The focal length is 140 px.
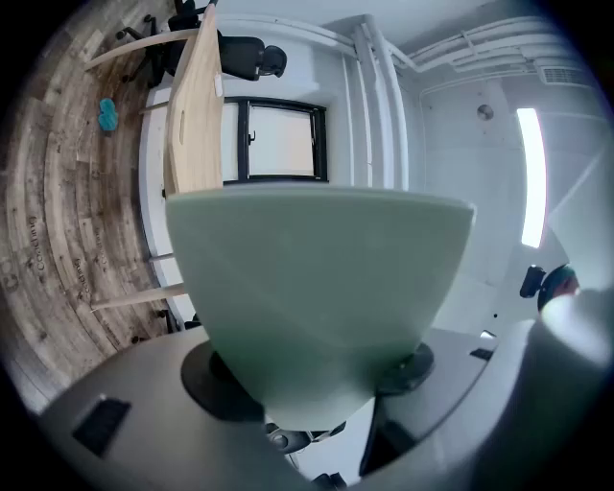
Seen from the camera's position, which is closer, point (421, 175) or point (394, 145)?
point (394, 145)

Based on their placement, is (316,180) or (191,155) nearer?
(191,155)

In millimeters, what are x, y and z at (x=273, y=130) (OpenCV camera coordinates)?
(-334, -1142, 1198)

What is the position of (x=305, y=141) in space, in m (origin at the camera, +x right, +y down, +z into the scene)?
(-0.022, -1.095, 1.326)

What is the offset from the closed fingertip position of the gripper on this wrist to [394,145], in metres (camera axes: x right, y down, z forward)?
(0.644, -0.807, 0.750)

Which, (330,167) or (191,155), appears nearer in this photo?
(191,155)

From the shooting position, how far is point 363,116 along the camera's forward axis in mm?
1051

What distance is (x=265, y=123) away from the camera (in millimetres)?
1149

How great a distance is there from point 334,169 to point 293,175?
1.391 feet

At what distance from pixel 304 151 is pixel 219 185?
96.0 centimetres

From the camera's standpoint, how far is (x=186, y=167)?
14.06 inches

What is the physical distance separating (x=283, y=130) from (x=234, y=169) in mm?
629

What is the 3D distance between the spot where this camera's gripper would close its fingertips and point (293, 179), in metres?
1.42

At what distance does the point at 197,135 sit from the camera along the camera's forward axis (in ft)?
1.32

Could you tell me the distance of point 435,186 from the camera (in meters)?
1.50

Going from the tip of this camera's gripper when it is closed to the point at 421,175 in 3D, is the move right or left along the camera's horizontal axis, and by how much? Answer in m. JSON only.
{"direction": "right", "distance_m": 1.543}

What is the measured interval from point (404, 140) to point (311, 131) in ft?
3.11

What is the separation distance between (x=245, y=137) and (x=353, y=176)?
1110 mm

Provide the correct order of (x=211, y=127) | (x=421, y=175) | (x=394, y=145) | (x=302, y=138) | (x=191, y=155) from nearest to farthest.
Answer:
(x=191, y=155) < (x=211, y=127) < (x=394, y=145) < (x=302, y=138) < (x=421, y=175)

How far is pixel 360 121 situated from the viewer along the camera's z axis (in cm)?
109.7

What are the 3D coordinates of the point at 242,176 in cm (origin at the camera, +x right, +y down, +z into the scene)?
(-59.7, -63.0, 118.6)

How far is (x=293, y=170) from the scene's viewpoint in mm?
1367

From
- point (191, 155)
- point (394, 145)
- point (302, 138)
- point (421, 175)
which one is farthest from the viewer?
point (421, 175)

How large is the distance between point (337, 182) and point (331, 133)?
0.55 metres

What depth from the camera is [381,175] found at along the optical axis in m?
1.06

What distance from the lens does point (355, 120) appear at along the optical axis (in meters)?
1.13
